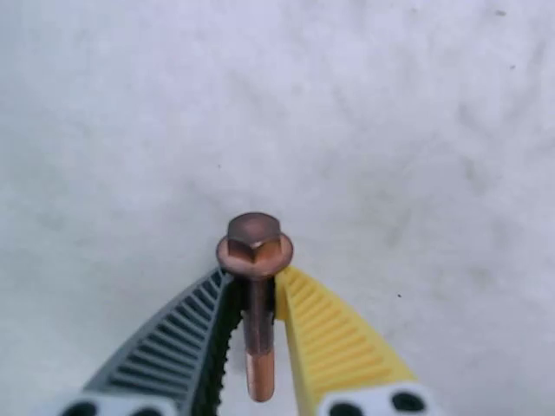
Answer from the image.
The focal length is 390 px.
Prompt: Distance from the spot at (309, 206) to the copper bolt at pixel (253, 247)? Answer in cm. Roughly is fine.
Response: 4 centimeters.

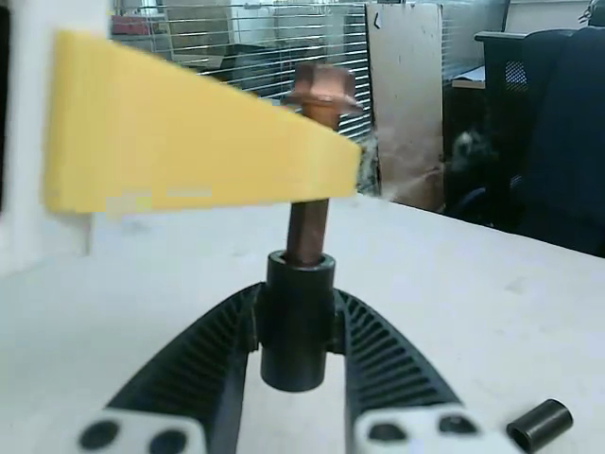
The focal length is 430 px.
Prompt: Distance from the spot at (588, 130) to the black sleeve at pixel (296, 331)? Answer in cm. Roughly is fine.
Response: 56 centimeters.

